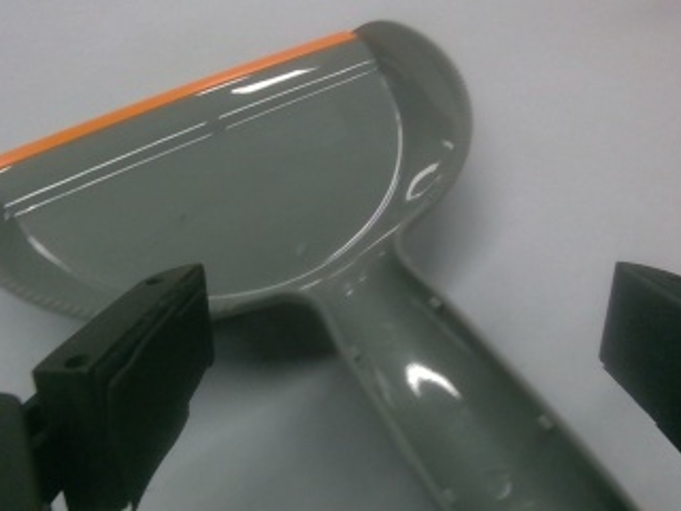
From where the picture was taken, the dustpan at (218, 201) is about 18.0 centimeters away.
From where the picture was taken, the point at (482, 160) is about 18.5 centimeters away.
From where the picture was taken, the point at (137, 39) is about 25.8 centimeters away.
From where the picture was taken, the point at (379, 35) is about 21.8 centimeters away.
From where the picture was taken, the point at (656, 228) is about 15.9 centimeters away.
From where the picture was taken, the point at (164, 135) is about 20.0 centimeters away.
